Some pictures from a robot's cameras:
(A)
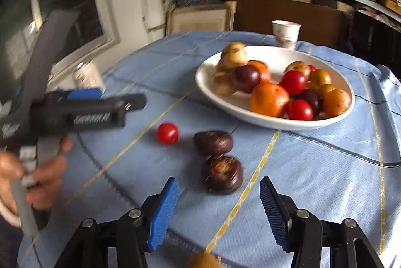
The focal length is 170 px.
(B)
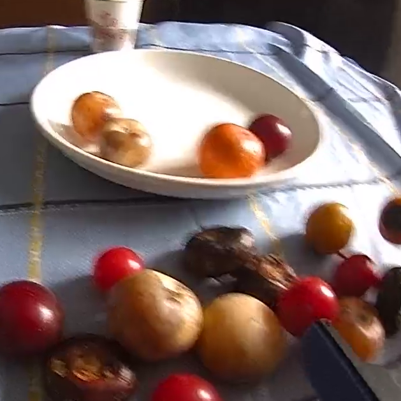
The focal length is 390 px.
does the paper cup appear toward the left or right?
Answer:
Left.
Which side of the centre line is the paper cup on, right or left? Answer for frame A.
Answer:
Right.
